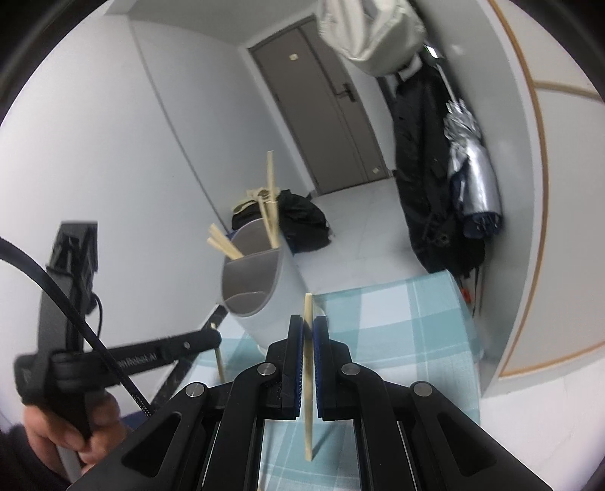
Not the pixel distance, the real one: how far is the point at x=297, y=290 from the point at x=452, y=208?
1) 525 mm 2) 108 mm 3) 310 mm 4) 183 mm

3)

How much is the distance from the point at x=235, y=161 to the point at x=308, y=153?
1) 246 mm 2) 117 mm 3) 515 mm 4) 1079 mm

4)

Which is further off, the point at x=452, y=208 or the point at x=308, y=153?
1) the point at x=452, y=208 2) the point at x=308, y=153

2)

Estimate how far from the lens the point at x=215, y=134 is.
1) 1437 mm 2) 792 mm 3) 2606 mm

1)

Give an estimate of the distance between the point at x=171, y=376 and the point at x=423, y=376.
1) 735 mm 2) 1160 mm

2)

